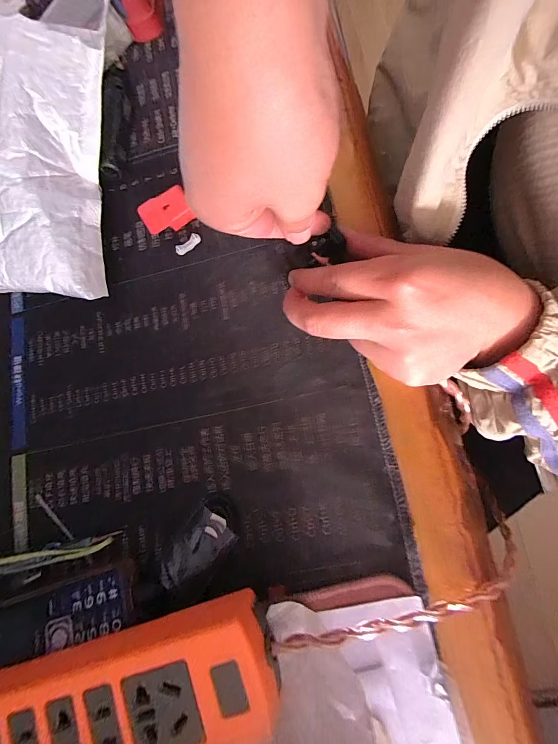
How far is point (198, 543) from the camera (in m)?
0.200
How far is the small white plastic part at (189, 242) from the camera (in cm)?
25.0
